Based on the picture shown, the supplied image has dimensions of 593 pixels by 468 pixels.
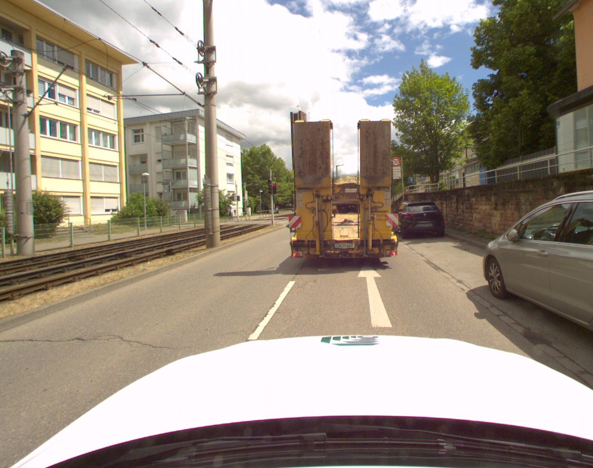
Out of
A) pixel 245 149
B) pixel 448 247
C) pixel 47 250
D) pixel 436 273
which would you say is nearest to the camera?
pixel 436 273

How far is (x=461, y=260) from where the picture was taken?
840 centimetres

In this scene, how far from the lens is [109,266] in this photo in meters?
10.7

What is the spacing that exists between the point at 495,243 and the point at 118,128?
110 ft

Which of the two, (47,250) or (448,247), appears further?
(47,250)

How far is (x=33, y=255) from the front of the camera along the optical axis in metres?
15.3

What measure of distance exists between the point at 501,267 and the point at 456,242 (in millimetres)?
7234

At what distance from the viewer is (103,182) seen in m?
30.6

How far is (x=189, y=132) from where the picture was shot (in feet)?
155

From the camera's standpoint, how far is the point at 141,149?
50303 mm

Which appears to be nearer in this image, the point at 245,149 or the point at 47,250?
the point at 47,250

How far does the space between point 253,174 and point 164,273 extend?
208ft

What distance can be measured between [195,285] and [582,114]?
41.8ft

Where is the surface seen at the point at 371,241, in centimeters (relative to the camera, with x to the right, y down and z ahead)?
(180, 18, 817)

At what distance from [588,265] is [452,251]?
23.8 feet

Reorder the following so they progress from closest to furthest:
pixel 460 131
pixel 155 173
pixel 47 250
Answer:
pixel 47 250, pixel 460 131, pixel 155 173

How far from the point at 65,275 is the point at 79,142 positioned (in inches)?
912

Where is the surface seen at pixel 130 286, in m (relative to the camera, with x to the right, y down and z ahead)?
(-3.07, 0.95, 7.34)

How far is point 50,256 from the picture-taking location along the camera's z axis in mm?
14668

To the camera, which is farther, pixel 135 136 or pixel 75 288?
pixel 135 136

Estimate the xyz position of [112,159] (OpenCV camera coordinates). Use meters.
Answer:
(-15.04, -6.30, 31.49)

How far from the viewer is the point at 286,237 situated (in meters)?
16.8

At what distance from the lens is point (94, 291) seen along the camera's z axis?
6732 mm
